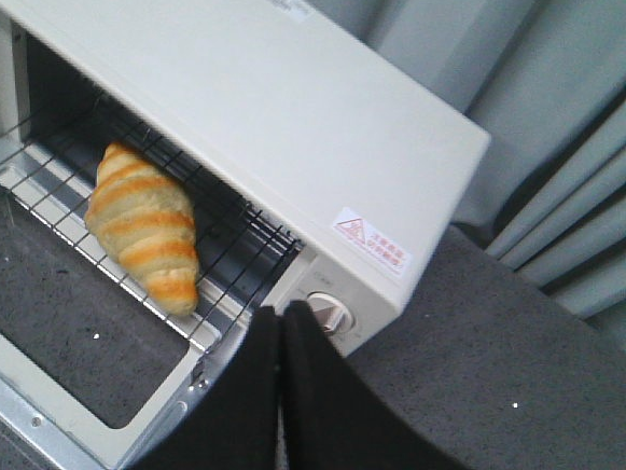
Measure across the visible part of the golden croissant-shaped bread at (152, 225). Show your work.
Real size ≈ 7.1 cm
Endpoints: (118, 262), (184, 193)
Size in the image = √((184 − 118)² + (262 − 193)²) = 95 px
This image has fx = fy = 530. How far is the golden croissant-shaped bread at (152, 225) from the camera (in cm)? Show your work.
Depth = focal length × real size / size in the image = 530 × 7.1 / 95 = 39.6 cm
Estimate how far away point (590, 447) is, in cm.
55.1
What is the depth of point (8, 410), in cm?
37.1
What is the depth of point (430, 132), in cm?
42.2
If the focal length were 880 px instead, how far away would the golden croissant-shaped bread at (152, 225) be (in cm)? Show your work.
Depth = focal length × real size / size in the image = 880 × 7.1 / 95 = 65.8 cm
